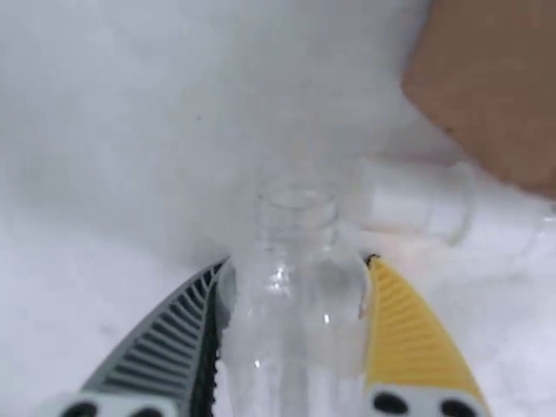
What's the depth of the point at (525, 351) in this frame (centimeters)? Leave out the unit.

14.5

Along the viewing direction, how far away is the point at (308, 289) (centimeters)? Leave out the unit.

13.1

Tell me the distance between the camera and the point at (374, 143). In centimeters, please. Leave out the unit.

10.5

So how far is the point at (374, 143) from the point at (525, 351) (centimeters)? Leave out the unit.

10.4

does the point at (261, 100) sit further than 5 centimeters away from the lens
True or false?

True

Checking: how far is the point at (519, 208) from my camera right now (centimeters)? Leave out the unit.

11.3

Along the viewing direction, how far away is the point at (400, 274) (centimeters)? Leave out the unit.

13.1

